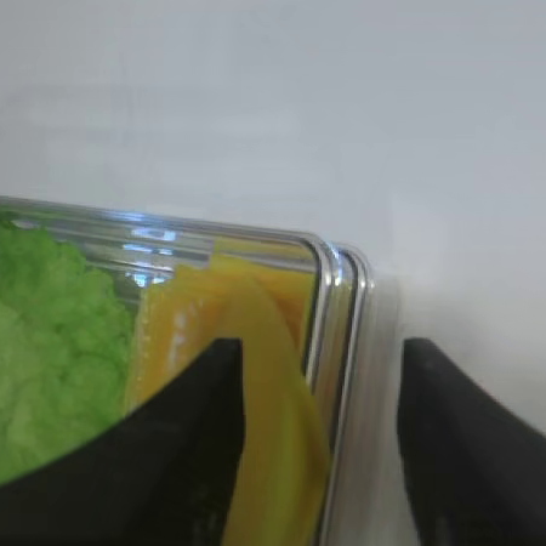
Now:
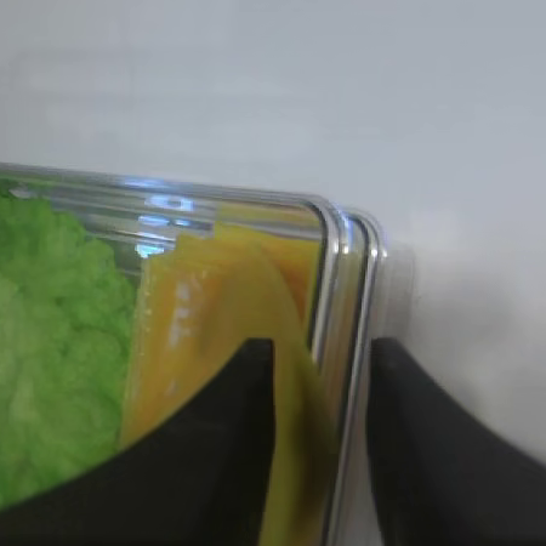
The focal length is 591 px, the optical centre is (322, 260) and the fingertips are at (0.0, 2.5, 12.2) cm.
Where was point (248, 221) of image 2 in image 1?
[243, 253]
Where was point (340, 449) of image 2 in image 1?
[331, 467]
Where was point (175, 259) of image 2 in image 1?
[173, 288]
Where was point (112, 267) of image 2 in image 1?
[111, 296]
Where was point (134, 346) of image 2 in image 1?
[131, 371]
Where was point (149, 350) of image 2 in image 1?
[147, 375]
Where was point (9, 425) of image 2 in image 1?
[6, 447]
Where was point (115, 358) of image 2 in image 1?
[113, 383]
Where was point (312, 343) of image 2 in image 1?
[306, 370]
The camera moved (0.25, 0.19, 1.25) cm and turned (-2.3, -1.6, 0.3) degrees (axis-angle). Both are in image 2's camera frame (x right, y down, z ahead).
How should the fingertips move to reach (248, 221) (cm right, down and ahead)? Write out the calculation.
In image 1: (243, 253)
Lens distortion: small
Corrected for the turn = (243, 253) rotated by (2.3, 1.6, -0.3) degrees = (260, 230)
Disparity in x = 260 − 248 = 12 px
Pixels from centre = 260 − 322 = -62 px
Depth = (focal length × move right − pixels from centre × move ahead) ÷ disparity = (591 × 0.25 − (-62) × 1.25) ÷ 12 = (147.75 − (-77.5)) ÷ 12 = 225.25 ÷ 12 = 18.8 cm
Right of the camera = (x − centre x) × depth ÷ focal length = (248 − 322) × 18.8 ÷ 591 = -2.4 cm
Down from the camera = (y − centre y) × depth ÷ focal length = (221 − 260) × 18.8 ÷ 591 = -1.2 cm
From the fingertips = (right, down, depth) − fingertips = (-2.4, -1.2, 18.8) − (0.0, 2.5, 12.2) = (-2.4, -3.7, 6.6) cm
Between the fingers? no
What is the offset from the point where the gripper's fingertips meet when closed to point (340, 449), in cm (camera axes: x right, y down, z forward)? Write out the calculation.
In image 1: (331, 467)
Lens distortion: small
Corrected for the turn = (331, 467) rotated by (2.3, 1.6, -0.3) degrees = (348, 441)
Disparity in x = 348 − 340 = 8 px, too small to triangulate
Depth ≈ 14.5 cm
Right of the camera = (x − centre x) × depth ÷ focal length = (340 − 322) × 14.5 ÷ 591 = 0.4 cm
Down from the camera = (y − centre y) × depth ÷ focal length = (449 − 260) × 14.5 ÷ 591 = 4.6 cm
From the fingertips = (right, down, depth) − fingertips = (0.4, 4.6, 14.5) − (0.0, 2.5, 12.2) = (0.4, 2.1, 2.3) cm
Between the fingers? no
